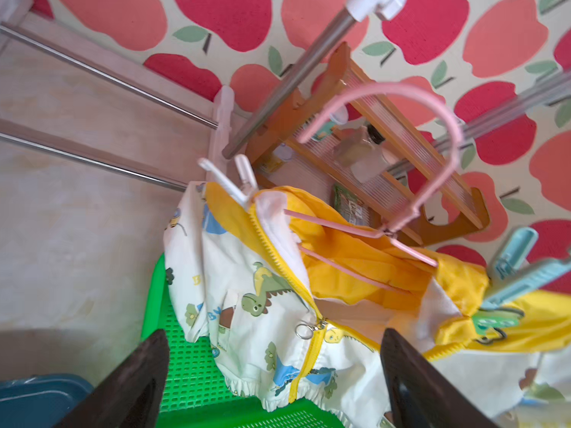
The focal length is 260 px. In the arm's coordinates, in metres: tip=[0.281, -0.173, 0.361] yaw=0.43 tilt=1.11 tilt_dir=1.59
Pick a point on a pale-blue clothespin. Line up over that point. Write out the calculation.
Pale-blue clothespin: at (532, 273)
Spot straight below the gripper: (108, 343)
Offset right in the image ≈ 0.143 m
Offset up in the image ≈ 0.032 m
Image right, in the arm's axes = (cos(yaw), sin(yaw)) = (cos(0.43), sin(0.43)) = (0.909, 0.417)
Image up, in the arm's axes = (-sin(yaw), cos(yaw)) = (-0.417, 0.909)
Move = offset right × image right + offset up × image up = 0.143 × (0.909, 0.417) + 0.032 × (-0.417, 0.909) = (0.117, 0.089) m
Goal = tip + move = (0.281, -0.173) + (0.117, 0.089) = (0.398, -0.084) m
Distance to move = √(0.117² + 0.089²) = 0.147 m
Lined up before moving (within 0.02 m)? 0.147 ≥ 0.02, so no
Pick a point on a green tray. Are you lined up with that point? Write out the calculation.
Green tray: at (187, 363)
Spot straight below the gripper: (108, 343)
Offset right in the image ≈ 0.110 m
Offset up in the image ≈ -0.025 m
Image right, in the arm's axes = (cos(yaw), sin(yaw)) = (cos(0.43), sin(0.43)) = (0.909, 0.417)
Image up, in the arm's axes = (-sin(yaw), cos(yaw)) = (-0.417, 0.909)
Move = offset right × image right + offset up × image up = 0.110 × (0.909, 0.417) + (-0.025) × (-0.417, 0.909) = (0.110, 0.023) m
Goal = tip + move = (0.281, -0.173) + (0.110, 0.023) = (0.391, -0.150) m
Distance to move = √(0.110² + 0.023²) = 0.112 m
Lined up (within 0.02 m)? 0.112 ≥ 0.02, so no
